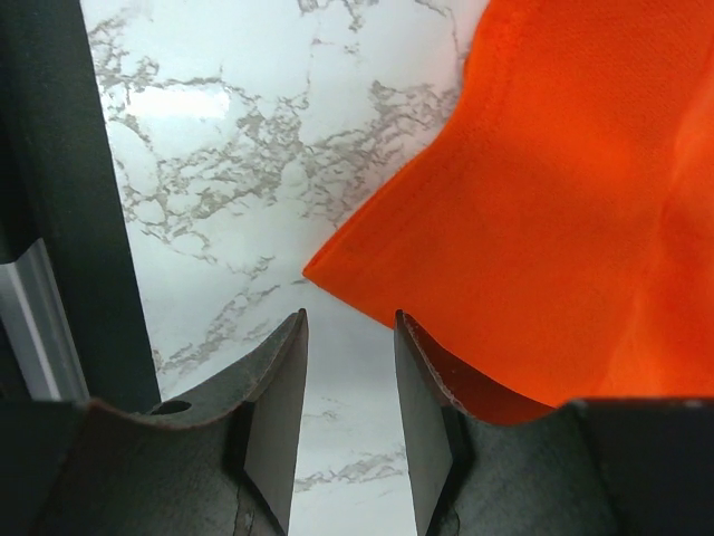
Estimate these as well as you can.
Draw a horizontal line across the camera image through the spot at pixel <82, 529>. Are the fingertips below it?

no

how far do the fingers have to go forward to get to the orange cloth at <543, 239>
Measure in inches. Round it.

1 inch

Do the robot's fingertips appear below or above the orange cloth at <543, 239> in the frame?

below

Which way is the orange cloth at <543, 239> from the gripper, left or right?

right

